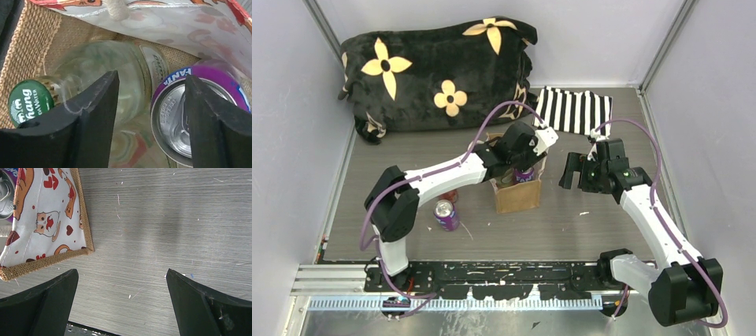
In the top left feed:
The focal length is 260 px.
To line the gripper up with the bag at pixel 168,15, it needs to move 1 cm to the right.
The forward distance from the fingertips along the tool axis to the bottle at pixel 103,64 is 1 cm.
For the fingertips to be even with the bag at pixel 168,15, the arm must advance 4 cm.
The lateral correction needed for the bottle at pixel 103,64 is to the left.
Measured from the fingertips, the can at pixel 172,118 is 3 cm away.
